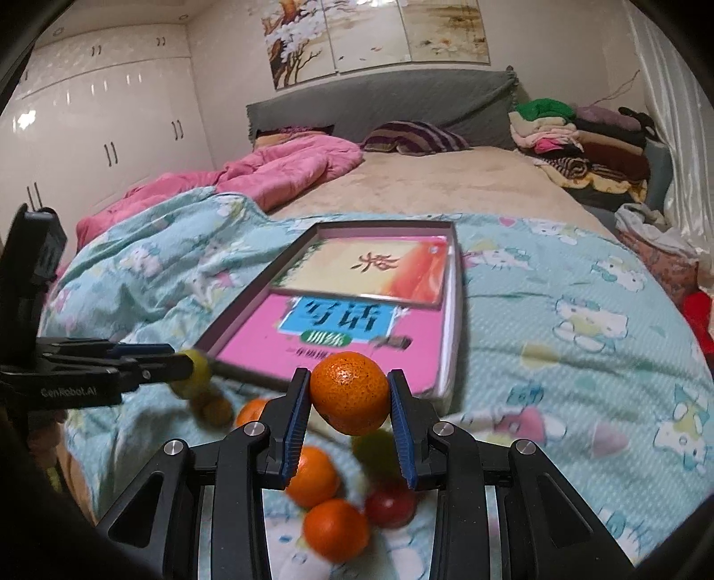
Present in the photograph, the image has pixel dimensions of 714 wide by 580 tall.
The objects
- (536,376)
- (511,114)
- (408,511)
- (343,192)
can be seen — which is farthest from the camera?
(511,114)

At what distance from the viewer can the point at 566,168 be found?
962mm

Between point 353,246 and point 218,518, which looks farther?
point 353,246

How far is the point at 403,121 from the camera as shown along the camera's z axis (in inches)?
52.65

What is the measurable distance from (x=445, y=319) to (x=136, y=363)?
255 mm

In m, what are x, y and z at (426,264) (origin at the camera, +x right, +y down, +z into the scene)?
(0.091, -0.050, 0.325)

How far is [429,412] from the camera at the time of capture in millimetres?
90

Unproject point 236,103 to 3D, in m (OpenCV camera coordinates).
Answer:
(-1.136, -1.982, 1.980)

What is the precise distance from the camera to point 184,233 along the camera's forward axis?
45.6cm

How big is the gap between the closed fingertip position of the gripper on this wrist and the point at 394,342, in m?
0.119

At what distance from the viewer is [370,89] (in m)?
1.564

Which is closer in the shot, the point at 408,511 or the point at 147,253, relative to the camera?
the point at 408,511

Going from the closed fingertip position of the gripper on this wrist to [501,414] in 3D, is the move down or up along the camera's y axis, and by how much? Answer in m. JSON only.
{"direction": "down", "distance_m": 0.031}

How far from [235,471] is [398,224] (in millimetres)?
402

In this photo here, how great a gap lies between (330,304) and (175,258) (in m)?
0.328

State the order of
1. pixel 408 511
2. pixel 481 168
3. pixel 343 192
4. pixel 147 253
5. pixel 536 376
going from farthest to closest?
pixel 481 168 → pixel 343 192 → pixel 147 253 → pixel 536 376 → pixel 408 511

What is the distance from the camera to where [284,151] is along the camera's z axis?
50.60 inches

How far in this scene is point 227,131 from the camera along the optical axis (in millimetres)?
2196

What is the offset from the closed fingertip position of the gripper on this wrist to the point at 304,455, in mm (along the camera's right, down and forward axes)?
(-30, 54, 17)

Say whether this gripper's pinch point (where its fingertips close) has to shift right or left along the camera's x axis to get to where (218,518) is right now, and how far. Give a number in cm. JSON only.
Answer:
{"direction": "left", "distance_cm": 3.1}

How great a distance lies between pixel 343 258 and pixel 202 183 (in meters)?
0.935

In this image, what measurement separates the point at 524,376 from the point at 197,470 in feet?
0.699

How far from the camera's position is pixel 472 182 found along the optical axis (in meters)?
0.680

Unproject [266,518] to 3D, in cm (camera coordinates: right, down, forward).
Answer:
(-5.6, 13.8, 13.3)

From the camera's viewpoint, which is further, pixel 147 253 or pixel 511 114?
pixel 511 114

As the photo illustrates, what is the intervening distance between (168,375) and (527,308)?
314mm

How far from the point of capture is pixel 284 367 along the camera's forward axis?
237 millimetres
